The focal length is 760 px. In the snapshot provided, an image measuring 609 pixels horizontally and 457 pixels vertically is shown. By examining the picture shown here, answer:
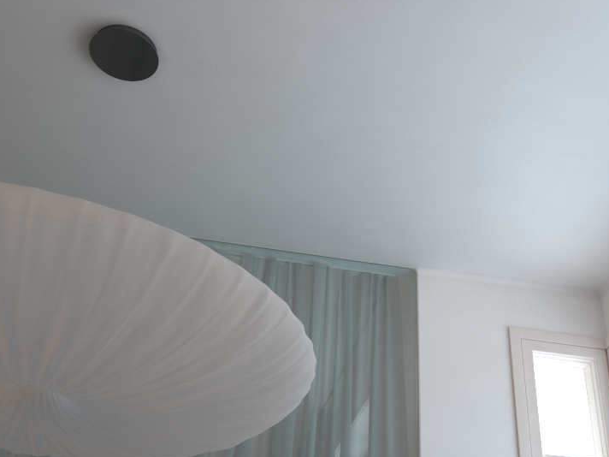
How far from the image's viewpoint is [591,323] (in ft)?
12.3

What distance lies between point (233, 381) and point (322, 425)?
154 cm

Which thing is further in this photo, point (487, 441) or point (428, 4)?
point (487, 441)

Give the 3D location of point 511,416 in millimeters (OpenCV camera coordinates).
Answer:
(942, 853, 3391)

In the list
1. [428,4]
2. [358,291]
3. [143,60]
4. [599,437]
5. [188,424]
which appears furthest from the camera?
[599,437]

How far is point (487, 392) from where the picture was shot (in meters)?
3.44

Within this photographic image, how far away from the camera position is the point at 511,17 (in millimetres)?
2469

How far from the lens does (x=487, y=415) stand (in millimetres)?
3373

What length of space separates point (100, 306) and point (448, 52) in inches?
62.7

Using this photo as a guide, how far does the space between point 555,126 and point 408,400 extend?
4.40 ft

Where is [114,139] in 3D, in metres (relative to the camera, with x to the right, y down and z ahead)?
(-0.77, -0.36, 3.10)

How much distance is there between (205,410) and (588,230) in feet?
7.18

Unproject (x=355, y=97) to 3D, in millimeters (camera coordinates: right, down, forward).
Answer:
(187, -480, 2808)

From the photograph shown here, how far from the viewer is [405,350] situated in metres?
3.49

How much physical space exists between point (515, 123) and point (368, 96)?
57 centimetres

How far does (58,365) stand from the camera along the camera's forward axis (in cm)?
166

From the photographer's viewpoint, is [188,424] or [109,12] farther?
[109,12]

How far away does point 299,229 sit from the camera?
354cm

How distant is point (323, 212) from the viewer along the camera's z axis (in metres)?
3.41

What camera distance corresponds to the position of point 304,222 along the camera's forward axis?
3486 millimetres

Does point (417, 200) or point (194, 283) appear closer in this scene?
point (194, 283)

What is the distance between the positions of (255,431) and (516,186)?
5.35 feet

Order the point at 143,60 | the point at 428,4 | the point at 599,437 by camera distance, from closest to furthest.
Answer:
the point at 428,4 < the point at 143,60 < the point at 599,437
